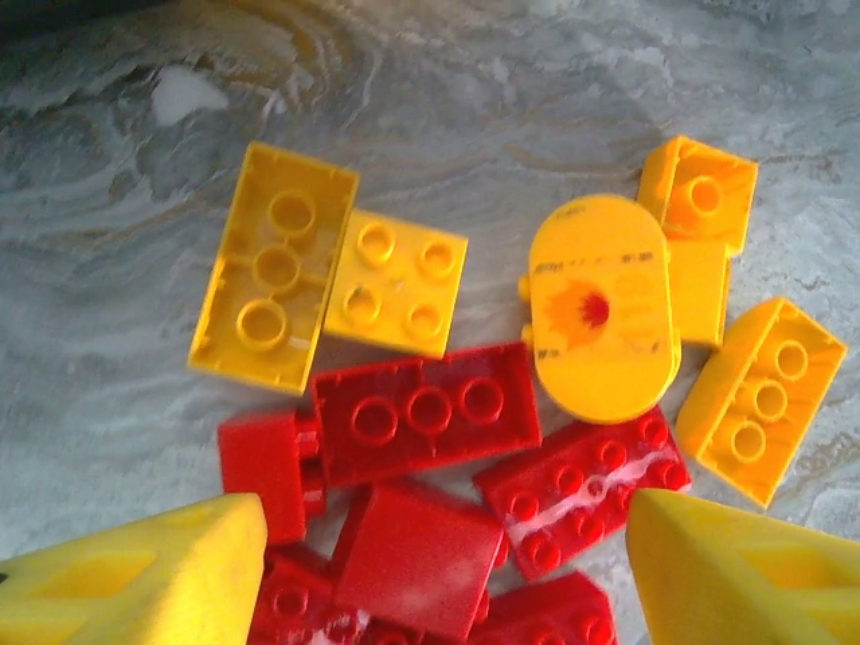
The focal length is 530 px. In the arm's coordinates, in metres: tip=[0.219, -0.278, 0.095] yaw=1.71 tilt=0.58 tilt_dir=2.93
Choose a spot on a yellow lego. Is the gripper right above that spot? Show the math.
Yellow lego: at (273, 272)
Going straight down, the gripper lands at: (399, 466)
Offset right in the image ≈ -0.036 m
Offset up in the image ≈ 0.054 m
Image right, in the arm's axes = (cos(yaw), sin(yaw)) = (cos(1.71), sin(1.71)) = (-0.139, 0.990)
Image up, in the arm's axes = (-sin(yaw), cos(yaw)) = (-0.990, -0.139)
Move = offset right × image right + offset up × image up = -0.036 × (-0.139, 0.990) + 0.054 × (-0.990, -0.139) = (-0.048, -0.043) m
New position = tip + move = (0.219, -0.278) + (-0.048, -0.043) = (0.171, -0.321) m
Distance to move = √((-0.048)² + (-0.043)²) = 0.064 m
Lined up (within 0.02 m)? 0.064 ≥ 0.02, so no
